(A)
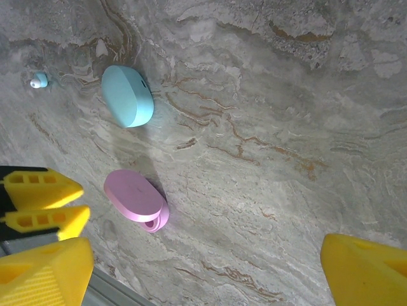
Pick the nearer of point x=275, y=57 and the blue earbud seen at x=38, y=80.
Point x=275, y=57.

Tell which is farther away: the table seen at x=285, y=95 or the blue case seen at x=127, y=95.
The blue case.

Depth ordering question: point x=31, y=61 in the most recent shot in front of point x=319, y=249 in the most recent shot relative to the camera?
No.

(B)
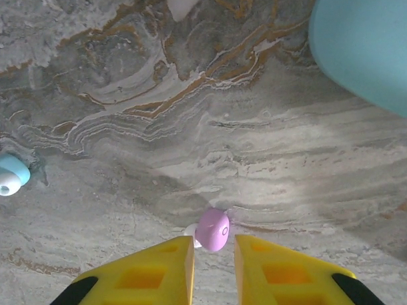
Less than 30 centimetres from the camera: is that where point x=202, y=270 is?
Yes.

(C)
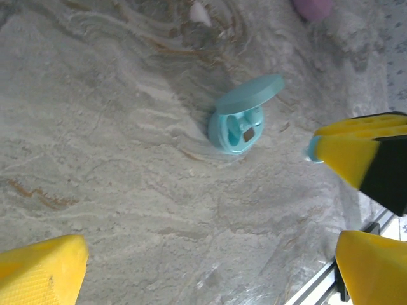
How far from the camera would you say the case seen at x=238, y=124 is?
20.1 centimetres.

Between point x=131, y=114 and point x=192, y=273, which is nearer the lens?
Point x=131, y=114.

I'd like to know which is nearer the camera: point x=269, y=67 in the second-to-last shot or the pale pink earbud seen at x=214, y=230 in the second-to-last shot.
Point x=269, y=67 in the second-to-last shot.

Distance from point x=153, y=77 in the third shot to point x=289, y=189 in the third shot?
19.7 centimetres.

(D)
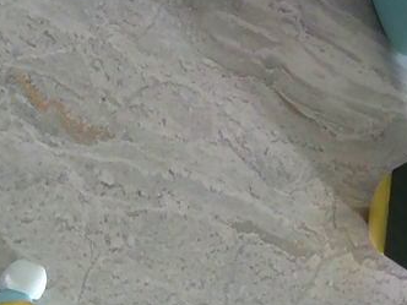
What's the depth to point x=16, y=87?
14.9 centimetres.

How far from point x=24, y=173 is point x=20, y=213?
1.2 centimetres.

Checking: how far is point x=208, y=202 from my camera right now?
18.3 centimetres.

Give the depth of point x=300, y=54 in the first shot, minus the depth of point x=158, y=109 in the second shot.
3.1 centimetres.

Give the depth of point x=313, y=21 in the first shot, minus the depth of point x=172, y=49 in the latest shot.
-3.1 centimetres.

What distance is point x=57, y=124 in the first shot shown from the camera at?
35.2 centimetres.

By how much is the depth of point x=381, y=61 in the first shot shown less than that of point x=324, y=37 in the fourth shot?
8.9 centimetres.

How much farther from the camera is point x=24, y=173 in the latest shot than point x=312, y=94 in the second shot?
4.6 centimetres.

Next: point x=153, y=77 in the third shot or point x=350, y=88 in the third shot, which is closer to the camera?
Point x=153, y=77 in the third shot.

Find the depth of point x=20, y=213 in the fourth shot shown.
14.8 centimetres.

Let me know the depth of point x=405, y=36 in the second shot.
6.8 centimetres.

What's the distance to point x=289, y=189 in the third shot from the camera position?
28.4 centimetres.

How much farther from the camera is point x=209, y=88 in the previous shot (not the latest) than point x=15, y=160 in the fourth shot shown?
5.4 centimetres.

